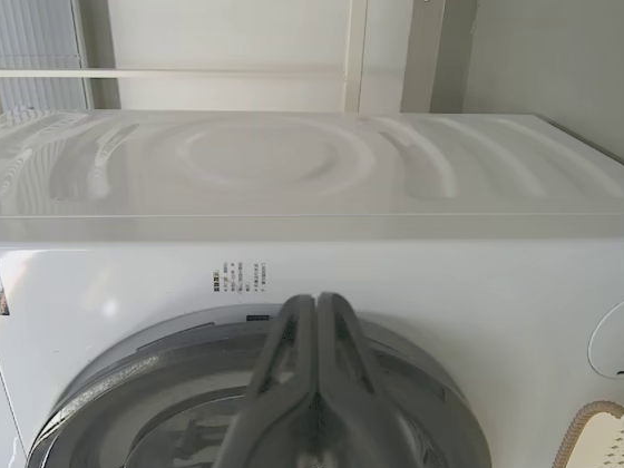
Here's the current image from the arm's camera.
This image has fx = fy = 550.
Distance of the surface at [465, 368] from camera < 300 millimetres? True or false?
False
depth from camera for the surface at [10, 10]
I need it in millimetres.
Close to 1078 millimetres.
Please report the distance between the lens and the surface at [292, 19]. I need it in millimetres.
1179 millimetres from the camera.
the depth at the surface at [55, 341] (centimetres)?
Somewhere near 45.8 centimetres.
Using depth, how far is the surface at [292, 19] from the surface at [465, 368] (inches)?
Straight line: 36.2 inches.
